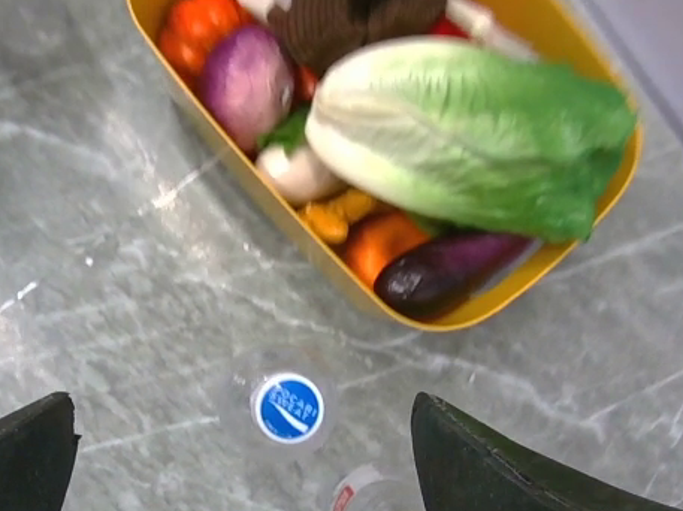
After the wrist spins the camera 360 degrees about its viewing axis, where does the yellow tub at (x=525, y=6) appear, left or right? right
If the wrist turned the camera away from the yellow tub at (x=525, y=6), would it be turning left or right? left
